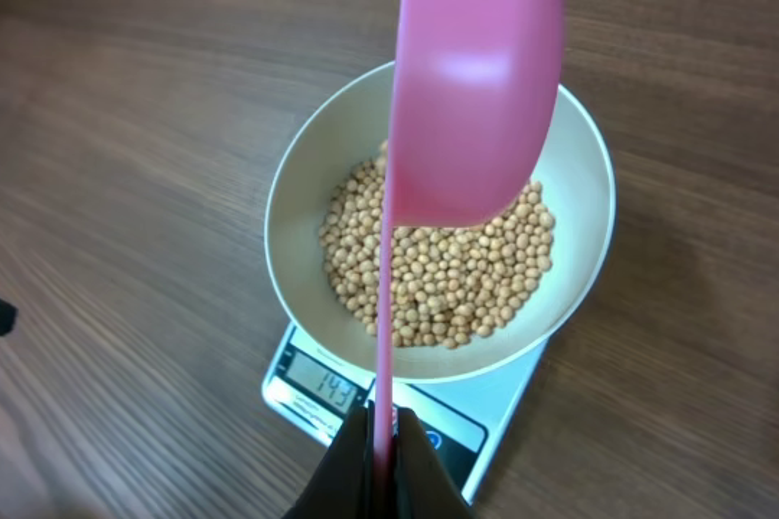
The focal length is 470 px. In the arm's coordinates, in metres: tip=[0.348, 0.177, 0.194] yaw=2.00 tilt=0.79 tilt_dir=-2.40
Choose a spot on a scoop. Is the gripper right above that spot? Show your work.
Scoop: at (479, 45)
Spot straight below the gripper: (480, 418)
Error right in the image ≈ 0.026 m
Error up in the image ≈ 0.068 m
Image right, in the arm's axes = (cos(yaw), sin(yaw)) = (cos(2.00), sin(2.00)) = (-0.416, 0.909)
Image up, in the arm's axes = (-sin(yaw), cos(yaw)) = (-0.909, -0.416)
Move = error right × image right + error up × image up = 0.026 × (-0.416, 0.909) + 0.068 × (-0.909, -0.416) = (-0.073, -0.005) m
Goal = tip + move = (0.348, 0.177) + (-0.073, -0.005) = (0.275, 0.172) m
Distance to move = √((-0.073)² + (-0.005)²) = 0.073 m
Lined up (within 0.02 m)? 0.073 ≥ 0.02, so no
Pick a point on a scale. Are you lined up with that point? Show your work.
Scale: at (316, 387)
Spot straight below the gripper: (480, 418)
Error right in the image ≈ -0.104 m
Error up in the image ≈ 0.018 m
Image right, in the arm's axes = (cos(yaw), sin(yaw)) = (cos(2.00), sin(2.00)) = (-0.416, 0.909)
Image up, in the arm's axes = (-sin(yaw), cos(yaw)) = (-0.909, -0.416)
Move = error right × image right + error up × image up = -0.104 × (-0.416, 0.909) + 0.018 × (-0.909, -0.416) = (0.027, -0.102) m
Goal = tip + move = (0.348, 0.177) + (0.027, -0.102) = (0.375, 0.075) m
Distance to move = √(0.027² + (-0.102)²) = 0.106 m
Lined up (within 0.02 m)? 0.106 ≥ 0.02, so no
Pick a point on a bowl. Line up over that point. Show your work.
Bowl: at (338, 139)
Spot straight below the gripper: (480, 418)
Error right in the image ≈ -0.066 m
Error up in the image ≈ 0.154 m
Image right, in the arm's axes = (cos(yaw), sin(yaw)) = (cos(2.00), sin(2.00)) = (-0.416, 0.909)
Image up, in the arm's axes = (-sin(yaw), cos(yaw)) = (-0.909, -0.416)
Move = error right × image right + error up × image up = -0.066 × (-0.416, 0.909) + 0.154 × (-0.909, -0.416) = (-0.113, -0.124) m
Goal = tip + move = (0.348, 0.177) + (-0.113, -0.124) = (0.235, 0.053) m
Distance to move = √((-0.113)² + (-0.124)²) = 0.168 m
Lined up before moving (within 0.02 m)? 0.168 ≥ 0.02, so no
